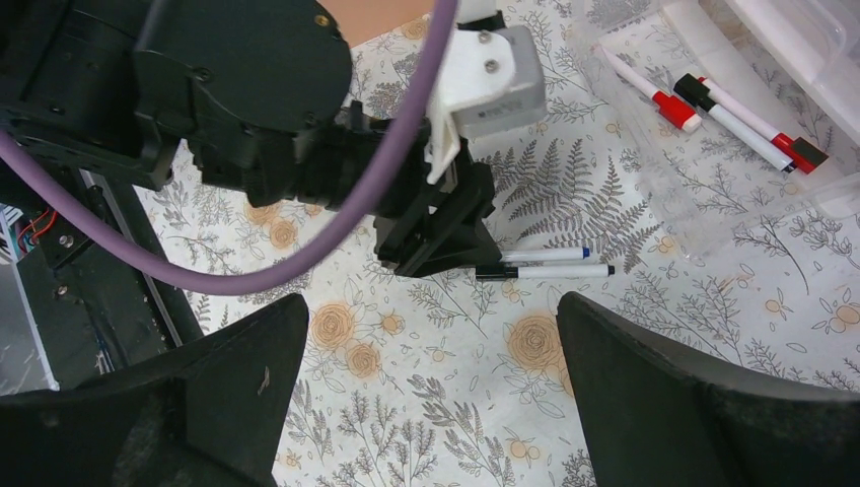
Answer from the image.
Must the end effector translate rightward to align with the black cap located at [691, 90]? Return a boolean. true
Going 50 cm along the direction the fingers point: short of the black cap located at [691, 90] still? Return a boolean. false
